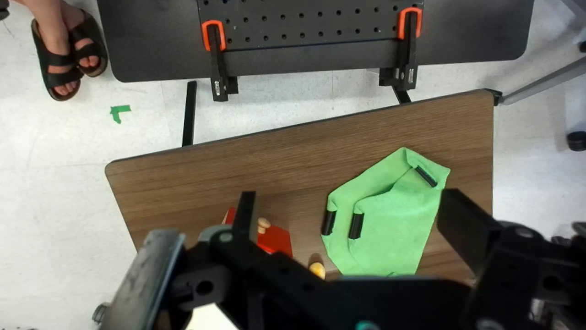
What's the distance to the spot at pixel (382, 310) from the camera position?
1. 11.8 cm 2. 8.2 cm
2

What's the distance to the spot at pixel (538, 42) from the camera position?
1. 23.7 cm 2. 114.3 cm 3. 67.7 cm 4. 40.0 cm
2

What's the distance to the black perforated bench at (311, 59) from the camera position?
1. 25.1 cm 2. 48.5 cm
2

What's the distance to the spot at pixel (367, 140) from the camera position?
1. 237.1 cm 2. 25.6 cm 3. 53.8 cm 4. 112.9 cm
3

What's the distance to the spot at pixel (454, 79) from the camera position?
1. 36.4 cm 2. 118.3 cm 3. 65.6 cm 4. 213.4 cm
2

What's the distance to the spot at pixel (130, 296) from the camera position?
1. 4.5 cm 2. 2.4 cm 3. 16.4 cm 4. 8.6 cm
4

